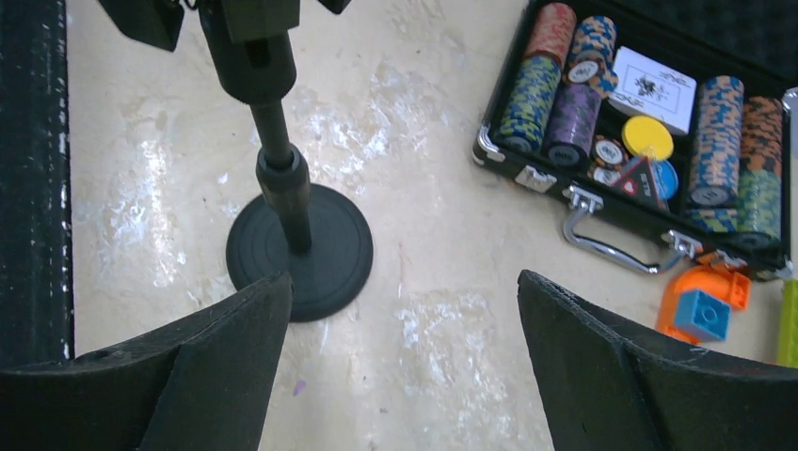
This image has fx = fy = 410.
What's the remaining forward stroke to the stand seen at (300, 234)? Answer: 9.6 cm ahead.
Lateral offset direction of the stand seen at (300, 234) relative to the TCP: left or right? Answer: Pretty sure it's left.
